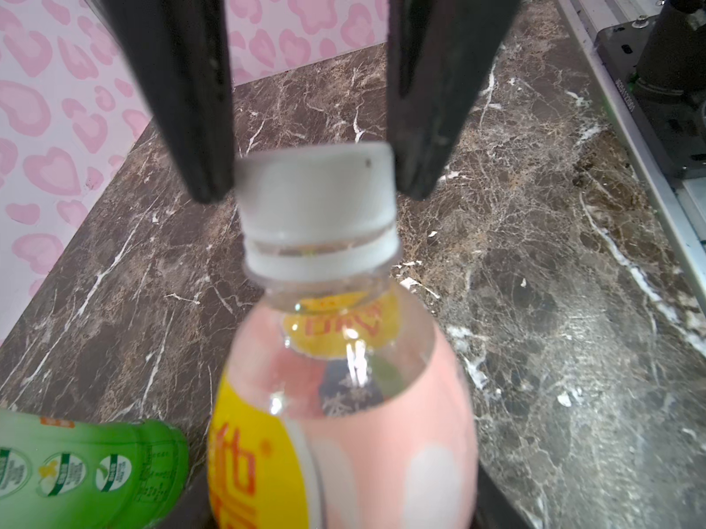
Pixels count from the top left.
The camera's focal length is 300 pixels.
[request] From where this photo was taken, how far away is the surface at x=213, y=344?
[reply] around 28.0 cm
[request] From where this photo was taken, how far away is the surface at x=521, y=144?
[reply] around 29.5 cm
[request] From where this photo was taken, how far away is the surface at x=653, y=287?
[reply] around 20.5 cm
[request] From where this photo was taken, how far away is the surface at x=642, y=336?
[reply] around 19.3 cm
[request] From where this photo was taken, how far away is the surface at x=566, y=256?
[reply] around 23.1 cm
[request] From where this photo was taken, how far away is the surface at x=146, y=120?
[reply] around 61.9 cm
